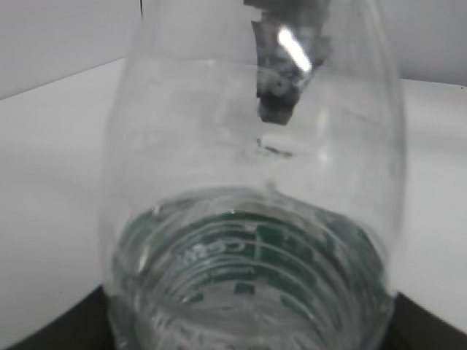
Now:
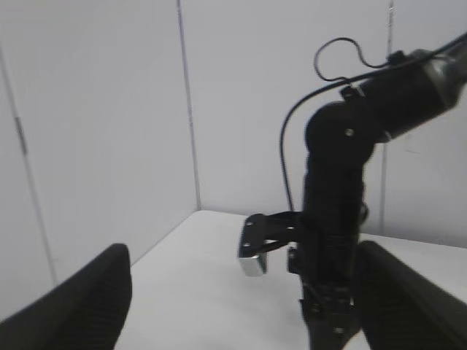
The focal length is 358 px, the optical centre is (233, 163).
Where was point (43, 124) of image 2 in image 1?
out of view
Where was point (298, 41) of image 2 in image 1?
out of view
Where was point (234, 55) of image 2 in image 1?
out of view
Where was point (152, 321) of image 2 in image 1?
[50, 124]
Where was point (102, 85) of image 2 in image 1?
out of view
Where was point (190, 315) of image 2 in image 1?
[104, 120]
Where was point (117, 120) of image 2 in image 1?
out of view
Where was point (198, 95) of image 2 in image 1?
out of view
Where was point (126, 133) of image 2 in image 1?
out of view
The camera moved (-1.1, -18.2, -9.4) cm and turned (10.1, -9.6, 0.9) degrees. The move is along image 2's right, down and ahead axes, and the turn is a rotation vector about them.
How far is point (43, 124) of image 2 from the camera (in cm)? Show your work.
Same point in image 1: out of view, so can't triangulate
Estimated depth ≈ 46.1 cm
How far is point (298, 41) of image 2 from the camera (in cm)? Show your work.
Same point in image 1: out of view, so can't triangulate
Estimated depth ≈ 65.8 cm
